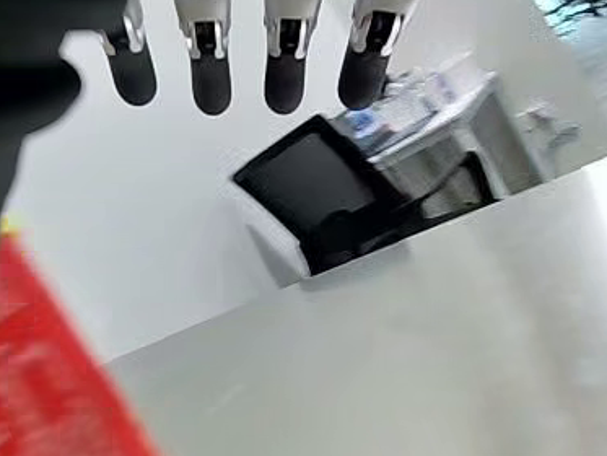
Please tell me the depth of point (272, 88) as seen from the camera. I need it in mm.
About 196 mm.
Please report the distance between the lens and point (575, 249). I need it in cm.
44.2 cm from the camera.
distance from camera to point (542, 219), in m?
The depth is 0.510 m.
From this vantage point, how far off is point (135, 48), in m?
That's 0.152 m.
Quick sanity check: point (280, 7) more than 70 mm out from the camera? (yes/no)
Yes
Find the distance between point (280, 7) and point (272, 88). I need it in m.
approx 0.039 m
